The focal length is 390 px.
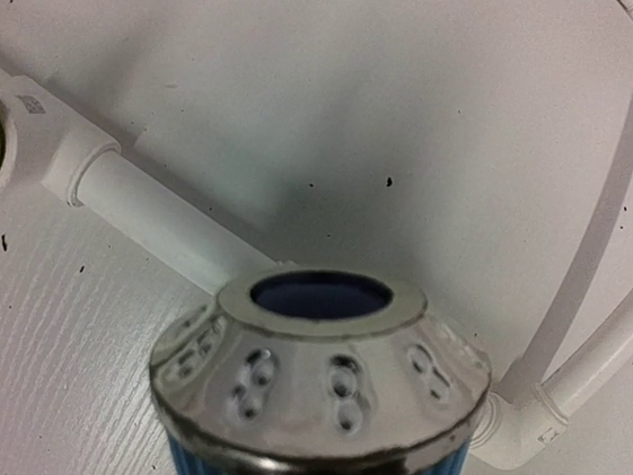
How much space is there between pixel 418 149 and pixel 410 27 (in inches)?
2.86

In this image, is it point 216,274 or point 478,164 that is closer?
point 216,274

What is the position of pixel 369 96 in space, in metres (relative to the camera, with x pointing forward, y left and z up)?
(0.185, -0.026, 0.071)

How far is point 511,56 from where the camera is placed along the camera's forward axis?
205 millimetres

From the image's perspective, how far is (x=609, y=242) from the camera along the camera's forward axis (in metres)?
0.219

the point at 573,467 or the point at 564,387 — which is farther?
the point at 573,467

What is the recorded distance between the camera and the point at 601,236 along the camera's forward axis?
0.711 ft

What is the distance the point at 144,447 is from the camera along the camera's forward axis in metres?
0.158

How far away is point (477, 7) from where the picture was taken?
20.2cm

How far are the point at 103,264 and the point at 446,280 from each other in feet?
0.546

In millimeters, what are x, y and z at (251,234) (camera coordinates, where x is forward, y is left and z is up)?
(172, 29, 2)

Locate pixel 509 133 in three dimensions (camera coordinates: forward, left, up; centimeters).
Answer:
(20.2, -11.2, 6.1)

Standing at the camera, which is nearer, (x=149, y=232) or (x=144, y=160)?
(x=149, y=232)

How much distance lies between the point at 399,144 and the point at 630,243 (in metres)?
0.201

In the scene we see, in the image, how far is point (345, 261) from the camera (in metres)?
0.180

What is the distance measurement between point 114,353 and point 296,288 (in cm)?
9.1

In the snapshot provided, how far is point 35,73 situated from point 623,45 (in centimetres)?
42.6

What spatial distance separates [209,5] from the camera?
170 mm

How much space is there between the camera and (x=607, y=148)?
0.222 meters

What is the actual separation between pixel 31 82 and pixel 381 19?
0.178m

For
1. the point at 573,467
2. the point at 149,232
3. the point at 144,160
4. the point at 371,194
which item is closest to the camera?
the point at 149,232

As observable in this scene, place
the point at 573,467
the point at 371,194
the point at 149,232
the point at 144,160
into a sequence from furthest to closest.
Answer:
the point at 573,467
the point at 371,194
the point at 144,160
the point at 149,232

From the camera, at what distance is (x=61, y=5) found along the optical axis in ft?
0.503
